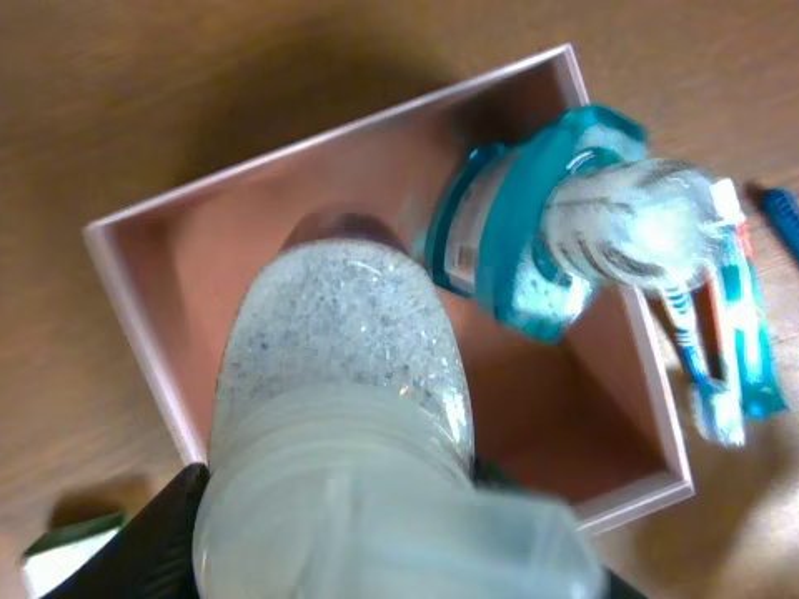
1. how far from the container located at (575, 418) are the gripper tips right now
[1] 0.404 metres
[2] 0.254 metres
2
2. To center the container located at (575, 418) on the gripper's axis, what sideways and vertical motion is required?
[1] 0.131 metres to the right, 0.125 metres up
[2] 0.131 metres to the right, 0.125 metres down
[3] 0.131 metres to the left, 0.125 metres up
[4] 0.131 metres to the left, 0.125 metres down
2
